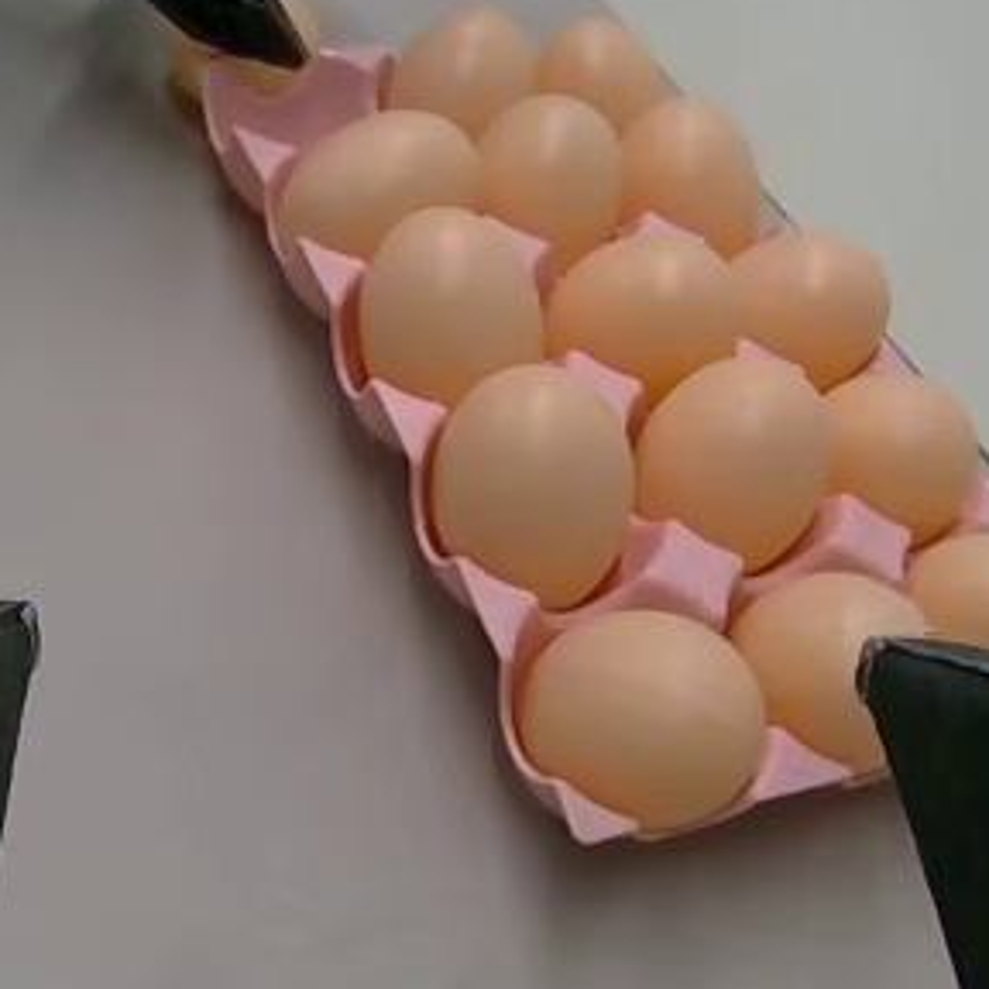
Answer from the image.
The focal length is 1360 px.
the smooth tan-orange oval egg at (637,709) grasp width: 40 mm.
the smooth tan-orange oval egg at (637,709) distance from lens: 227 mm.
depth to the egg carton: 259 mm.
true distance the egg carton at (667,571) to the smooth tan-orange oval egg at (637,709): 41 mm.
